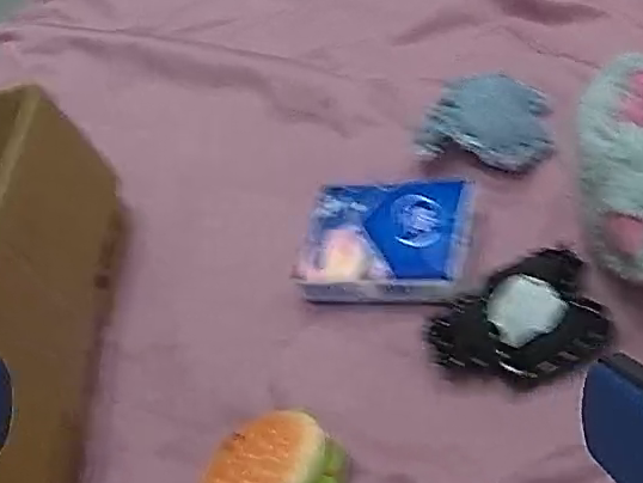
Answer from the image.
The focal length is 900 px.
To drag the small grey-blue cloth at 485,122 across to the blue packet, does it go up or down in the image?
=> Down
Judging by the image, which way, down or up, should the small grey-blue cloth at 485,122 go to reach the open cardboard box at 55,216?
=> Down
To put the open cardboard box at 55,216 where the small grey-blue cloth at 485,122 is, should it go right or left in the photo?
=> Right
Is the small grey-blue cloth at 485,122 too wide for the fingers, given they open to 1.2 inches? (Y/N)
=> Y
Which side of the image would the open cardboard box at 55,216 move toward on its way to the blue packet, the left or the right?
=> Right
